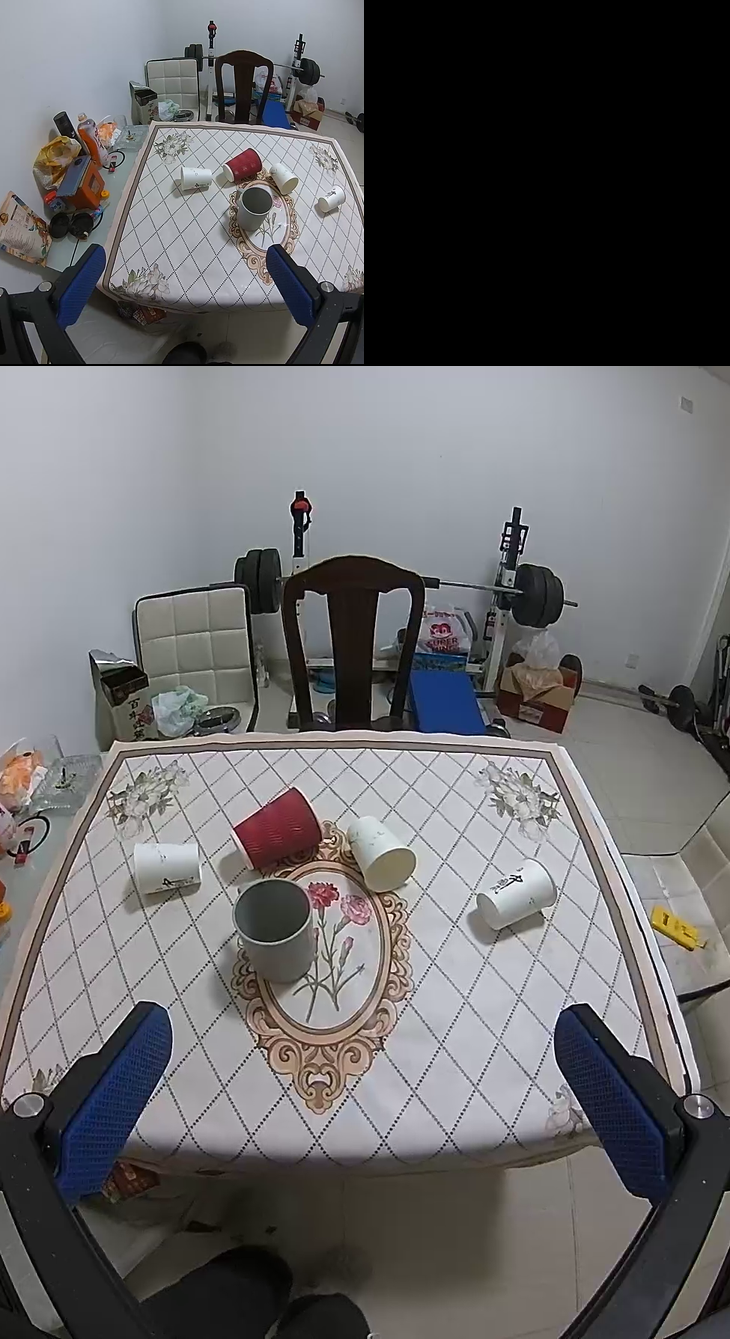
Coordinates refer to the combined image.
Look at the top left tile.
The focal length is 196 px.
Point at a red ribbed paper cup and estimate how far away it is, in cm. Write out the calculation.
Pixel: (242, 165)
Endpoints: (236, 155), (249, 176)
Span in pixels = √((249 − 236)² + (176 − 155)²) = 25 px
Actual span ≈ 7.8 cm
Depth = focal length × actual span / span in pixels = 196 × 7.8 / 25 = 61.2 cm
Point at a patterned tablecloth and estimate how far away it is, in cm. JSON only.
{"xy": [183, 243], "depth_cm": 51.0}
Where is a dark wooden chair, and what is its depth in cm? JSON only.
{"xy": [244, 87], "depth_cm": 121.4}
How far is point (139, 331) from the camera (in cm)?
56.1
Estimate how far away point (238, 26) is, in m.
1.574
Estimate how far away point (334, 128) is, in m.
2.007
